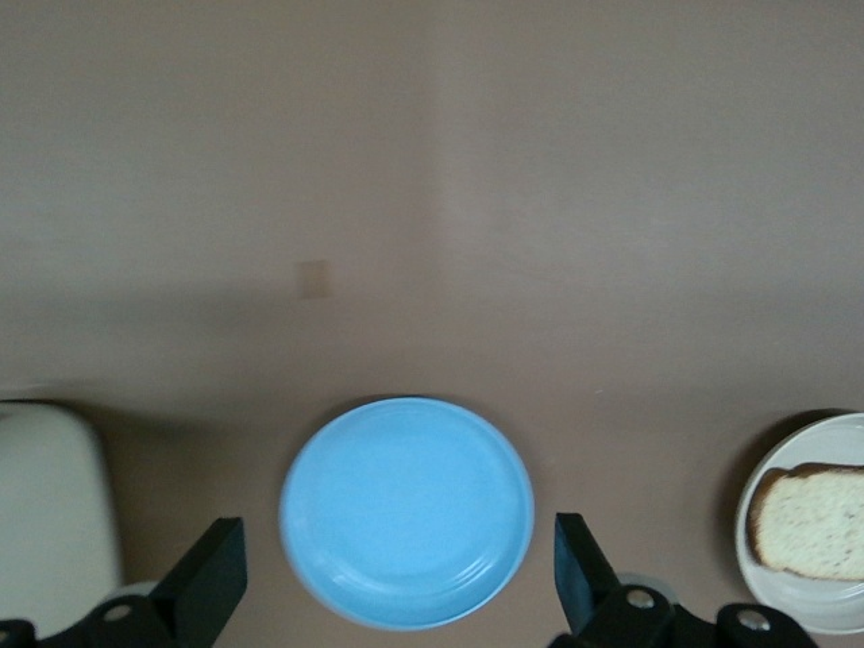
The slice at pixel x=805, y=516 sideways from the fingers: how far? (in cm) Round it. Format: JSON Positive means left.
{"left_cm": -32}
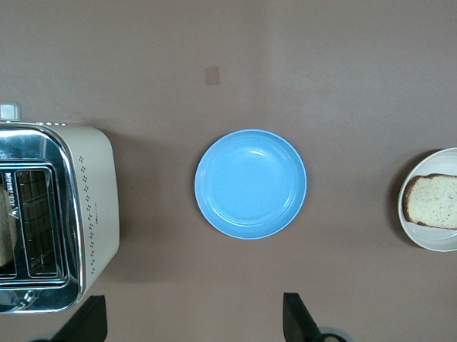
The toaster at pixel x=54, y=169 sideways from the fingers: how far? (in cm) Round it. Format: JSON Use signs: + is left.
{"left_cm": 18}
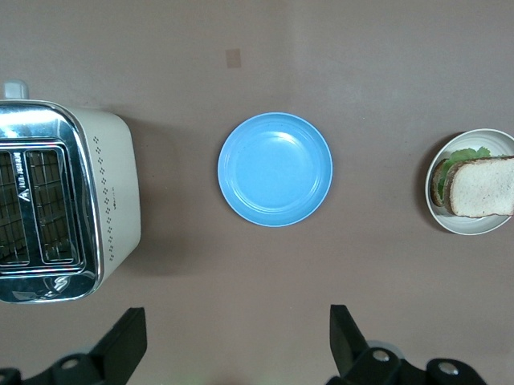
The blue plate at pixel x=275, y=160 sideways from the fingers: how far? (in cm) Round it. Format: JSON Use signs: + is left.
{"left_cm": -4}
